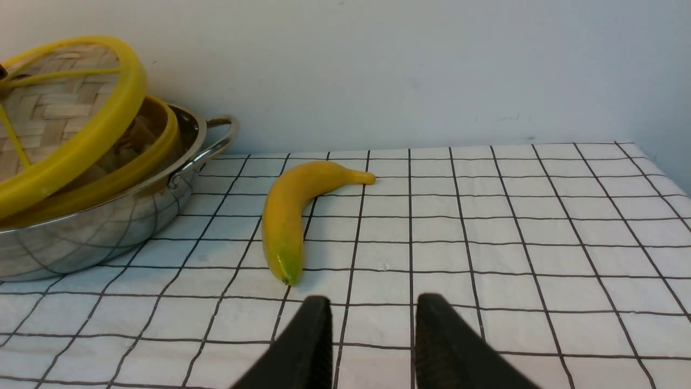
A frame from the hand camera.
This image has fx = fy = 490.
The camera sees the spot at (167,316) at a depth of 14.2 in.
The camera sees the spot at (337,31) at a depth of 19.9 in.
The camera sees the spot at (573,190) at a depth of 18.7 in.
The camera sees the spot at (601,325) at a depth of 13.0 in.
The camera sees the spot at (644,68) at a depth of 20.0 in.
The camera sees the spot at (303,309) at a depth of 4.2 in.
